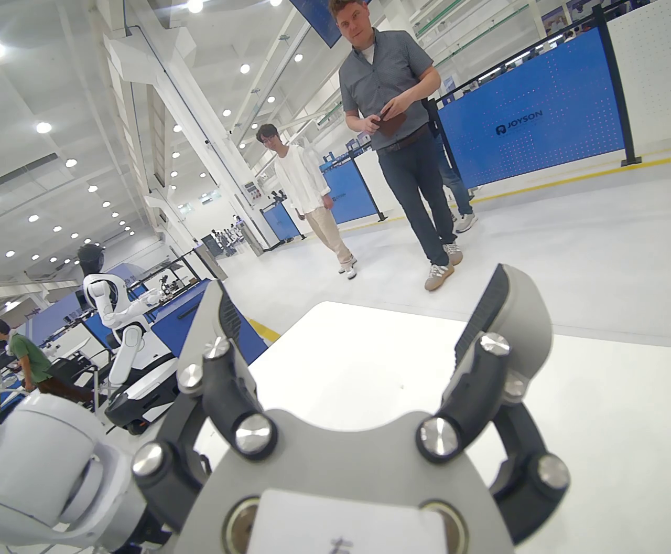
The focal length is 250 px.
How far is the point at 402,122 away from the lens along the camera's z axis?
62.31 inches

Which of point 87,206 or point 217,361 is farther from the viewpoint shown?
point 87,206

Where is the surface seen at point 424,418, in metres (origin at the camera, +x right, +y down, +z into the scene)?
(0.021, 0.038, 0.060)

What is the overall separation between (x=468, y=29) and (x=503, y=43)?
1.665 ft

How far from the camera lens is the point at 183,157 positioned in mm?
5829

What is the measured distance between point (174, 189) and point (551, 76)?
736.3 cm

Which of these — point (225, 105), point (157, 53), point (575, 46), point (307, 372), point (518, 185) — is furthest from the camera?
point (225, 105)

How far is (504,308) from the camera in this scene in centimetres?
7.6

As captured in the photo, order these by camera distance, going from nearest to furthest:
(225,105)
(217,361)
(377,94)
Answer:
(217,361), (377,94), (225,105)

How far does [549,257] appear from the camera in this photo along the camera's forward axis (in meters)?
1.519

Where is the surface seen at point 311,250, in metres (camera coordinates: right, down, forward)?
(-0.540, -0.230, 4.769)

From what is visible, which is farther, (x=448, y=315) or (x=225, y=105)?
(x=225, y=105)

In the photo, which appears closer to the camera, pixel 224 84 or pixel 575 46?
pixel 575 46

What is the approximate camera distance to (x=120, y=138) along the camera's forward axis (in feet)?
15.370

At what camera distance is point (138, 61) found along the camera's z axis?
315.8cm

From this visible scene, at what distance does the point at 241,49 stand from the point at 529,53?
15.073ft

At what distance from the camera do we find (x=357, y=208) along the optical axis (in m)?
4.651

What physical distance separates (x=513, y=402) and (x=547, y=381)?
38.6 centimetres

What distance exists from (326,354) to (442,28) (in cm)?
465.5

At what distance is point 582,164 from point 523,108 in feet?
2.346

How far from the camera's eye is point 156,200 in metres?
5.883

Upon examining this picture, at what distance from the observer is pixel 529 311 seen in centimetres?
7.4

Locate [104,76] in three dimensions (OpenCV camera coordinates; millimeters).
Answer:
(-3651, -2844, 3469)
